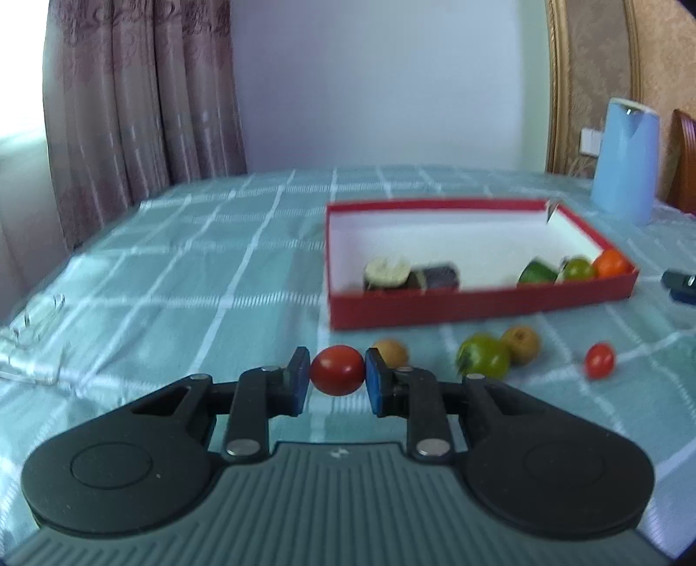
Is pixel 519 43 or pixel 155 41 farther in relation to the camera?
pixel 519 43

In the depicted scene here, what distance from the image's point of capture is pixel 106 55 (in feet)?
1.798

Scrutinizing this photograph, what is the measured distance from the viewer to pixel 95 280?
12.36 inches

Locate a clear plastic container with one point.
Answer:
(31,344)

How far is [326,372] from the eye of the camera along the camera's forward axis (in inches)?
5.06

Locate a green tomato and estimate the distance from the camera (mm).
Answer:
(484,361), 171 mm

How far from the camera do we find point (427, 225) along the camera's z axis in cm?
38.4

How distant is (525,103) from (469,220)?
921 millimetres

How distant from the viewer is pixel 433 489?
0.048 meters

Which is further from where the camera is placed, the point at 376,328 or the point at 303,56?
the point at 303,56

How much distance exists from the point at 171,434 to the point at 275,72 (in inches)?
53.30

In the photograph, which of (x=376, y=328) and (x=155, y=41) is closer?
(x=376, y=328)

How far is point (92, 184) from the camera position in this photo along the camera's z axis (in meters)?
0.686

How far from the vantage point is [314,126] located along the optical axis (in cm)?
117.9

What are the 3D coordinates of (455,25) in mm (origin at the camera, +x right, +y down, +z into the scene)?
(414, -895, 844)

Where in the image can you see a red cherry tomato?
[337,369]

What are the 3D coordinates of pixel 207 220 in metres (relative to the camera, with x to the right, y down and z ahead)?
(-0.197, -0.085, 0.453)

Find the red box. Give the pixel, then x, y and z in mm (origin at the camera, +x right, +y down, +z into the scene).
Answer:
[479, 300], at (101, 17, 220)

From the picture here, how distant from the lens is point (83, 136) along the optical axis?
2.037 feet

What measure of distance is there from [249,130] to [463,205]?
1150 mm

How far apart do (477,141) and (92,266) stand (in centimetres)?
120.1
